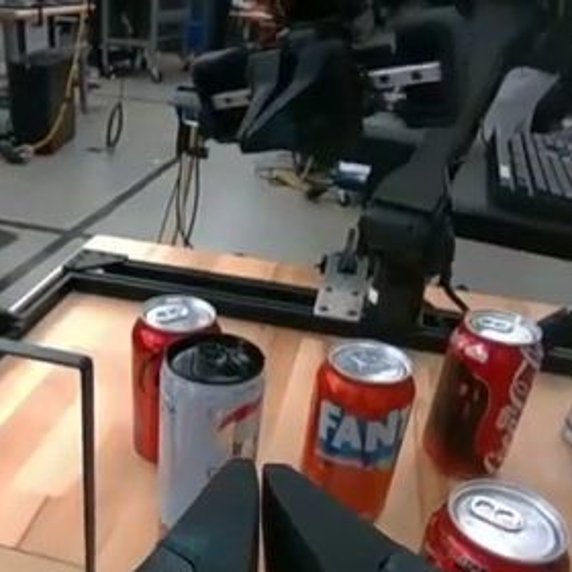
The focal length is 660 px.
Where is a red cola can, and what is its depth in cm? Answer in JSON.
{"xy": [495, 348], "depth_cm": 46.7}
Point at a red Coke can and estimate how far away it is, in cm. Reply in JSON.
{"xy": [495, 542], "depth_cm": 29.6}
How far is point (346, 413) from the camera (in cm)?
41.9
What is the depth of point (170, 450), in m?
0.364
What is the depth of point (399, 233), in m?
0.640
